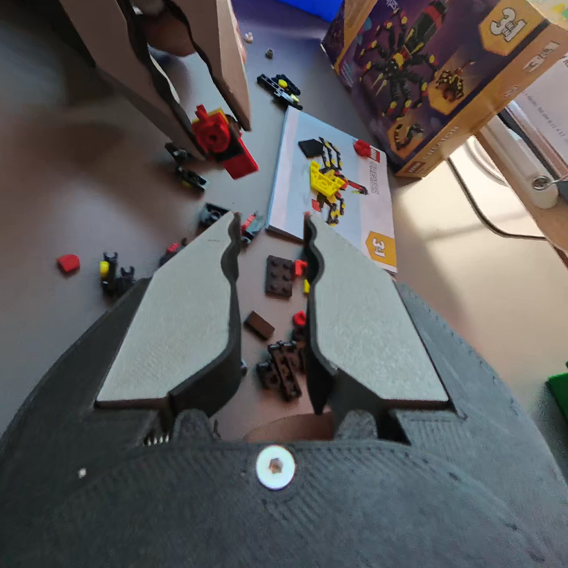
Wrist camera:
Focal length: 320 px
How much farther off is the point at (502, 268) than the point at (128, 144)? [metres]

About 0.116m

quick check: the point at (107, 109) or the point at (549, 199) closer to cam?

The point at (107, 109)

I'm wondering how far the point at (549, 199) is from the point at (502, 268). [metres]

About 0.074m

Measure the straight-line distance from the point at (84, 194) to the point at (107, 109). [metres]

About 0.070m

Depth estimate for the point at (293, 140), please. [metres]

About 0.249m

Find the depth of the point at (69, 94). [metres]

About 0.184m

